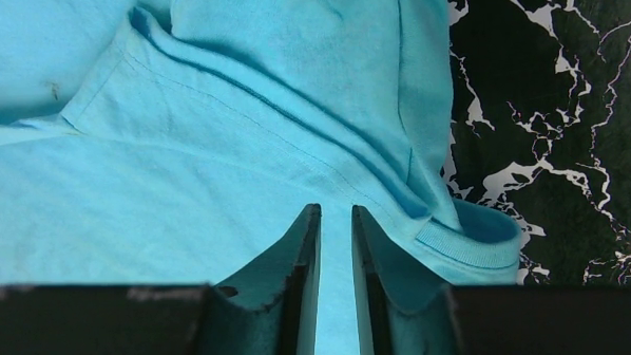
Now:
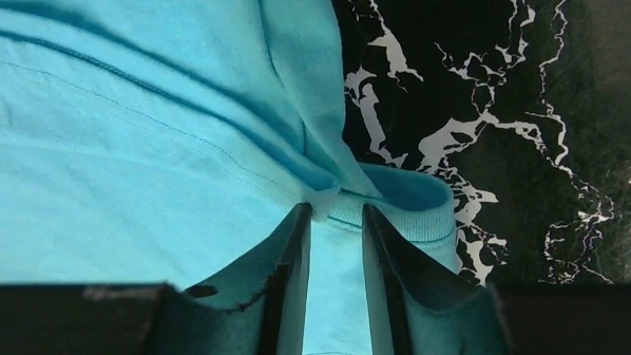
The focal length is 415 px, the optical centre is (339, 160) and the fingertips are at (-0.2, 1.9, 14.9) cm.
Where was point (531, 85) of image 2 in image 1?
[583, 141]
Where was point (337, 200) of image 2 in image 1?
[425, 226]
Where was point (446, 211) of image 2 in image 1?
[514, 245]
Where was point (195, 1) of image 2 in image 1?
[343, 56]
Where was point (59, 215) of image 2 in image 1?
[175, 209]
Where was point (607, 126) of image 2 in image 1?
out of view
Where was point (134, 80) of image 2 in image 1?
[278, 109]
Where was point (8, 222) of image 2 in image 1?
[127, 209]
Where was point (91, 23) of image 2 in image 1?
[255, 63]
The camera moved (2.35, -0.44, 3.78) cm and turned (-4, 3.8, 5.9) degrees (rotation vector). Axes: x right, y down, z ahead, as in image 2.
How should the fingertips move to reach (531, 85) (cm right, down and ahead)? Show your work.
Same point in image 1: (583, 141)
Lens distortion: small, but the parallax is too slight for a reliable depth
Estimated depth ~ 13.7 cm
Right of the camera = (x - centre x) * depth / focal length = (531 - 339) * 13.7 / 415 = 6.3 cm
Down from the camera = (y - centre y) * depth / focal length = (85 - 160) * 13.7 / 415 = -2.5 cm
Offset = (right, down, depth) - fingertips = (6.3, -2.5, 13.7) - (-0.2, 1.9, 14.9) = (6.5, -4.4, -1.2) cm
Would closing now pinch that exact spot? no
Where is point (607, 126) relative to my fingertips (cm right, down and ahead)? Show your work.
Same point in image 1: out of view, so can't triangulate
Estimated depth ~ 14.2 cm
Right of the camera = (x - centre x) * depth / focal length = (607 - 339) * 14.2 / 415 = 9.2 cm
Down from the camera = (y - centre y) * depth / focal length = (126 - 160) * 14.2 / 415 = -1.2 cm
Offset = (right, down, depth) - fingertips = (9.2, -1.2, 14.2) - (-0.2, 1.9, 14.9) = (9.4, -3.1, -0.7) cm
Would closing now pinch that exact spot? no
